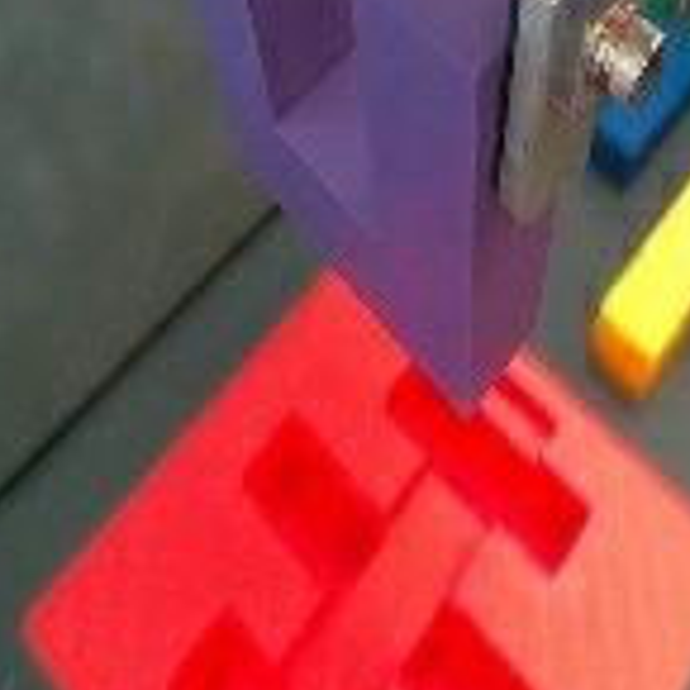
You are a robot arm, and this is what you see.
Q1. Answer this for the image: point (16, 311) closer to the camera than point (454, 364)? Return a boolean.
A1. false

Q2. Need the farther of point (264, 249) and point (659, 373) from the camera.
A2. point (264, 249)

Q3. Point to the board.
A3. (373, 616)

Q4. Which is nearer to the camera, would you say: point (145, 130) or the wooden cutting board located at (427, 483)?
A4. not in frame

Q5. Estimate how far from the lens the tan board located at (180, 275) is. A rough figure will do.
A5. tan board not visible

